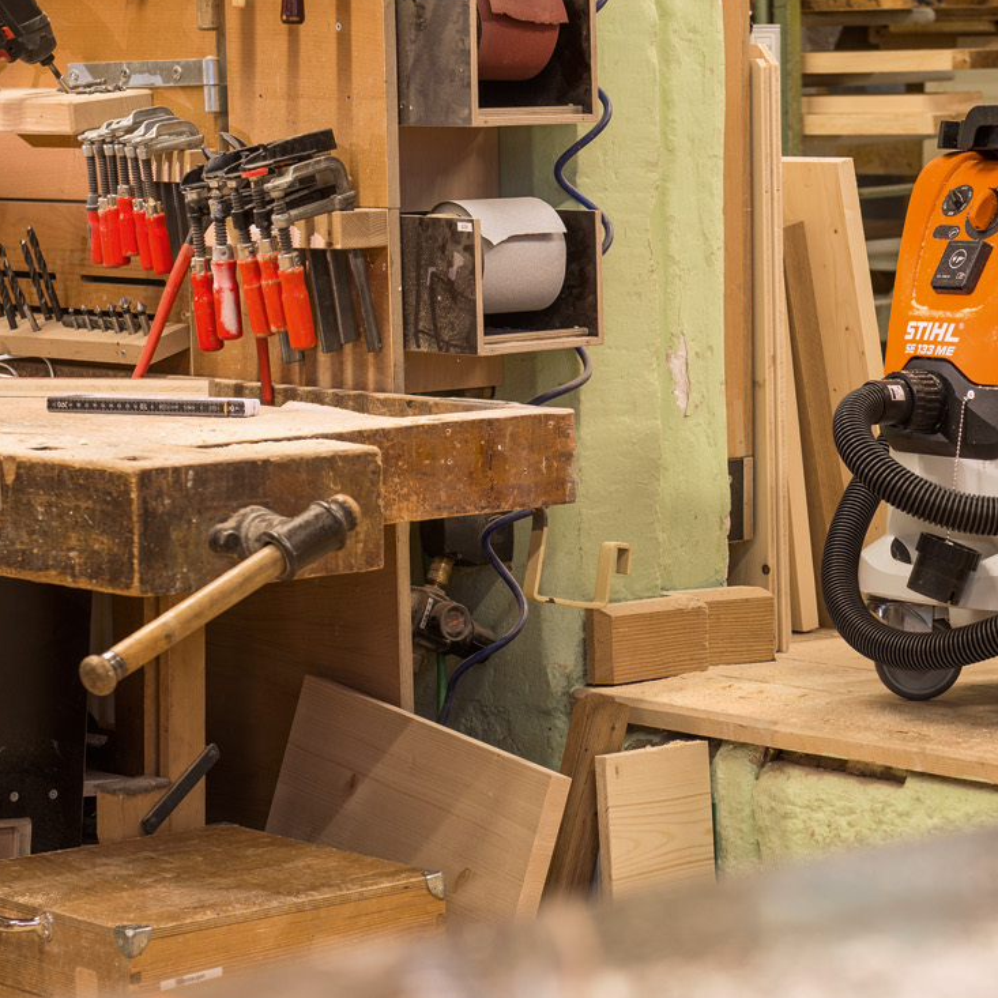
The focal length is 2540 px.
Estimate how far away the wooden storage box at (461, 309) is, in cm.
366.4
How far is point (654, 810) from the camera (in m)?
3.87
